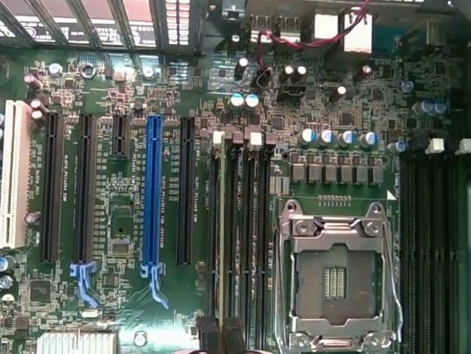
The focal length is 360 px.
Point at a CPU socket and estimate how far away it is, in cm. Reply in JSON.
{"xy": [337, 273], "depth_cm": 22.4}
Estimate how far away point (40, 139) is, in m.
0.220
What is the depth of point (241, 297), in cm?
22.0
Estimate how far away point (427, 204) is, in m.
0.230
